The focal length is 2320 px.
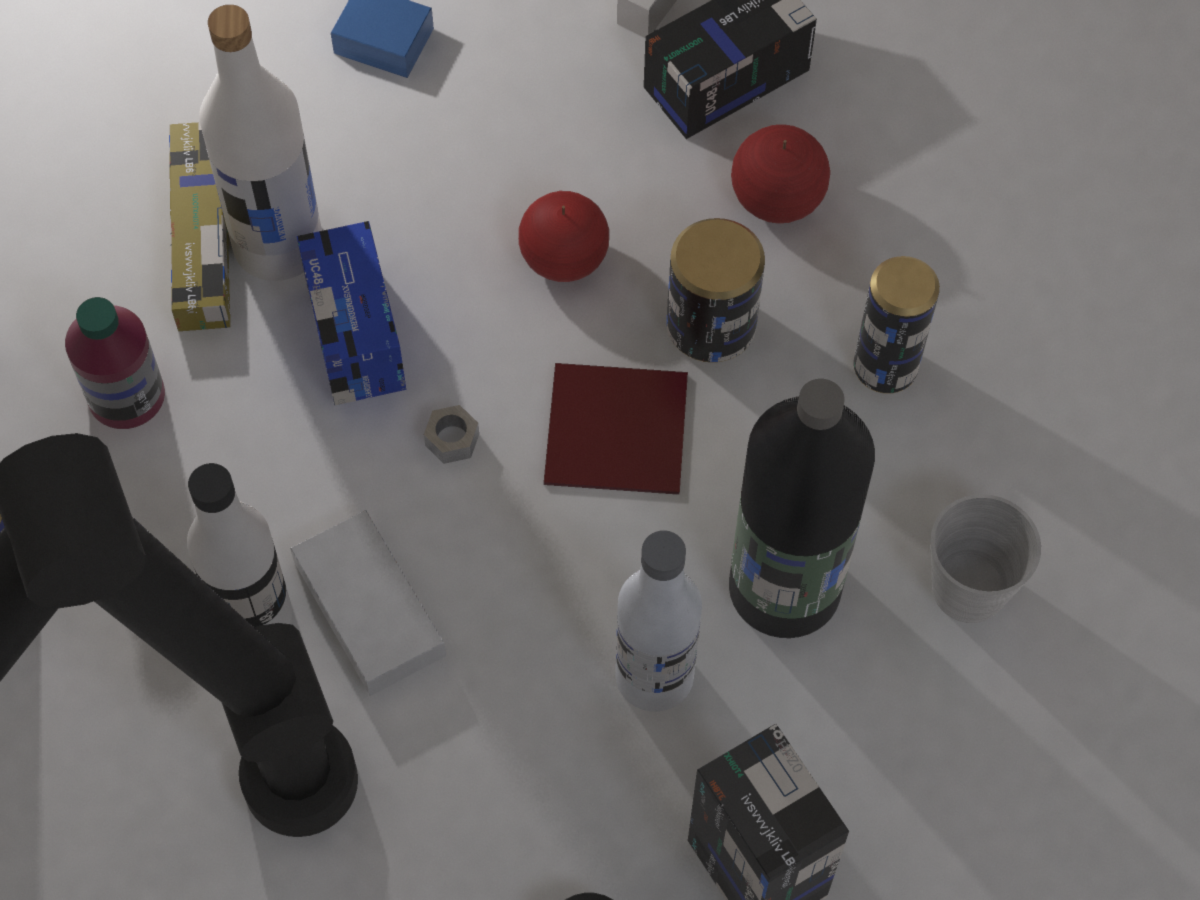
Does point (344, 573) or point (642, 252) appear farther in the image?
point (642, 252)

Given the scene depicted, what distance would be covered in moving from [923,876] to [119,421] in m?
0.721

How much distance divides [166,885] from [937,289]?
2.389 feet

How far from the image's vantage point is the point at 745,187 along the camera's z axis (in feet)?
6.249

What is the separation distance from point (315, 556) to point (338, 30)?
49.5 centimetres

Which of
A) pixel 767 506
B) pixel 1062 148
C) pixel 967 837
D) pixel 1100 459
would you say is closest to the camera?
pixel 767 506

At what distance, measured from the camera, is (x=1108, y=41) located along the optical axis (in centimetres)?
203.8

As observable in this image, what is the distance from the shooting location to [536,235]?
1874 mm

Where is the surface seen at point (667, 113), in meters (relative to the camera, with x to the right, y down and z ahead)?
(0.058, -0.290, 1.994)

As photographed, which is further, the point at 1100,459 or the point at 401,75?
the point at 401,75

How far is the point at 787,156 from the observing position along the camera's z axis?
1891 millimetres

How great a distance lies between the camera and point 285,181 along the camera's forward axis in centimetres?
180.5

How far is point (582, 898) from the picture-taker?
5.358 feet

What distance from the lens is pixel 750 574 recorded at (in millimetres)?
1711

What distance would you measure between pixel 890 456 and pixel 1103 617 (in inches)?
8.25

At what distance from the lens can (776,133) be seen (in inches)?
74.95

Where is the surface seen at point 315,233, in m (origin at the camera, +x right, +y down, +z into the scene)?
(-0.228, -0.174, 1.858)
